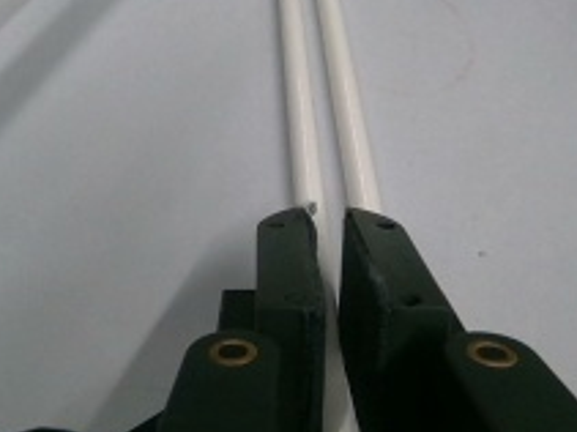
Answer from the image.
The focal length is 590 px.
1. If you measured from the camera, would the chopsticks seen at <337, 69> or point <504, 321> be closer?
The closer one is point <504, 321>.
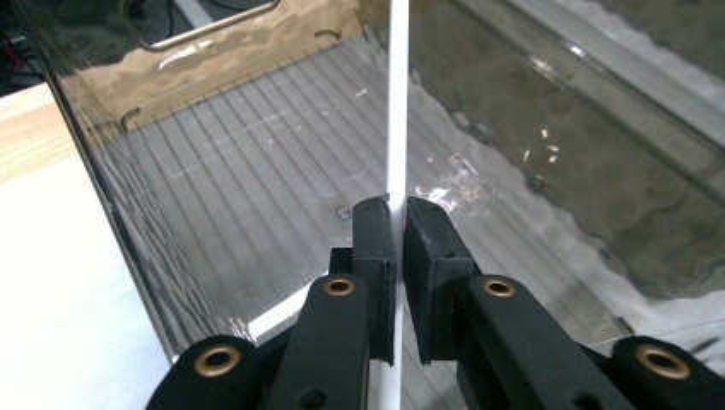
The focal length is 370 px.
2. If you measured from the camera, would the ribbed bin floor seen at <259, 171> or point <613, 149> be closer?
The closer one is point <613, 149>.
